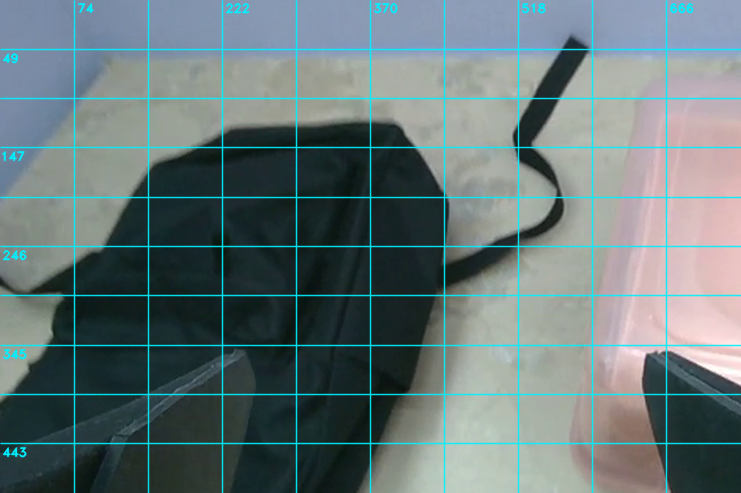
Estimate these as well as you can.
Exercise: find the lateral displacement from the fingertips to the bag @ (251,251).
0.146 meters left.
